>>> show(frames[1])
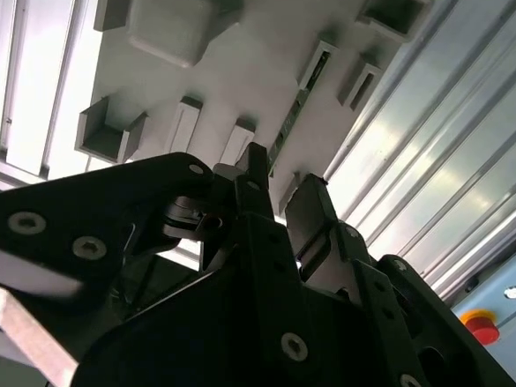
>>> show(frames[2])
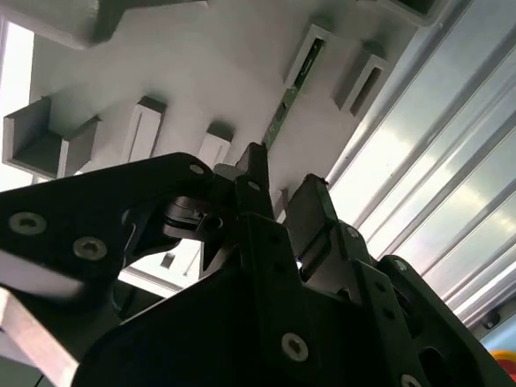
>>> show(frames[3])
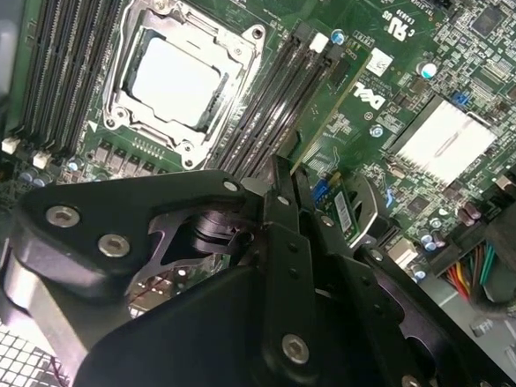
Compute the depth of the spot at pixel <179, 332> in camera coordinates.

around 66mm

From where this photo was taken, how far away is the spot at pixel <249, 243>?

around 118mm

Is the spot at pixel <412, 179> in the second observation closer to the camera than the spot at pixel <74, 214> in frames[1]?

no

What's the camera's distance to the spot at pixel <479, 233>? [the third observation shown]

around 233mm

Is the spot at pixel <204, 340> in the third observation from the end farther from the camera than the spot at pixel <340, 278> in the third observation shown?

no

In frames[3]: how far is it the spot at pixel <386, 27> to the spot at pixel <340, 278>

around 152mm

